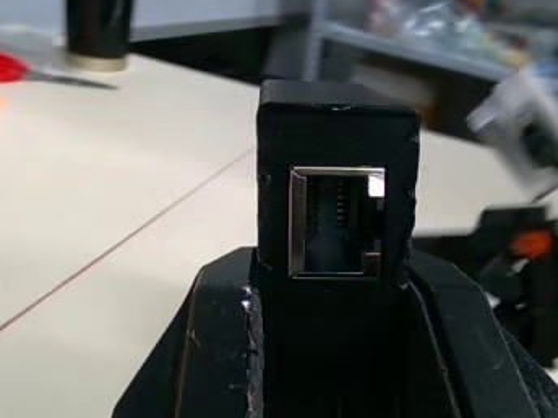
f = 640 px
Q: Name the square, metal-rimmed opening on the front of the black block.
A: A port that looks like an Ethernet jack
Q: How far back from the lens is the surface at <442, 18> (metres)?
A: Roughly 1.333 metres.
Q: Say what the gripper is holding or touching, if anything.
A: A black block with a metal-rimmed port
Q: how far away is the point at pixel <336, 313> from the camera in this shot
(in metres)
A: Roughly 0.083 metres.
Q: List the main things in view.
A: A black block with a metal-rimmed square port, black gripper parts, a pale table with a thin red line, a red-handled tool, a black cylindrical object, and blurry shelves.
